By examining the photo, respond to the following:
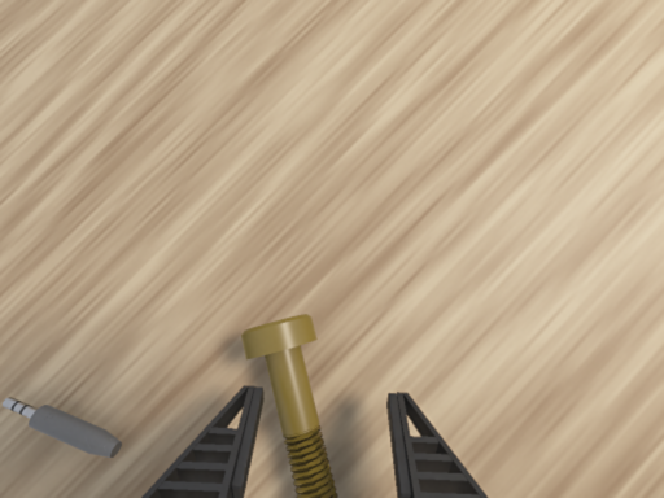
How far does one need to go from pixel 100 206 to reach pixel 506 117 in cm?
15.6

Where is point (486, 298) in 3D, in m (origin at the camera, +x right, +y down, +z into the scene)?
(0.052, 0.017, 0.128)

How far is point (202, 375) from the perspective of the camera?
0.433 feet

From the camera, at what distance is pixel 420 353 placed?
0.13m

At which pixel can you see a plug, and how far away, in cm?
(66, 428), 12.5 cm

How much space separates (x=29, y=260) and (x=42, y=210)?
0.064ft

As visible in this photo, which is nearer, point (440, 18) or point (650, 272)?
point (650, 272)

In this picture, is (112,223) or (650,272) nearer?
(650,272)

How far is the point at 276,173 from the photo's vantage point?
142 millimetres

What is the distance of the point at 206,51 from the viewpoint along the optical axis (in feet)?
0.51

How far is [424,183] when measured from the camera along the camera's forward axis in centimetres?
13.6

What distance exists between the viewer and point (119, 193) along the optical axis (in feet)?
0.48

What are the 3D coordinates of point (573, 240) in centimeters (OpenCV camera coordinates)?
(8.2, -0.3, 12.8)

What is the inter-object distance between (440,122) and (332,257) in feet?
0.21

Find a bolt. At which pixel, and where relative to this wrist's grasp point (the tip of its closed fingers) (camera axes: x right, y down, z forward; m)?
[295, 400], offset (-0.009, 0.003, 0.005)

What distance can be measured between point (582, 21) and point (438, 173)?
0.261 feet

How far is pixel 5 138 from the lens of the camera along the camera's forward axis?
6.12 inches

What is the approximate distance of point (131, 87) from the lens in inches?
6.07
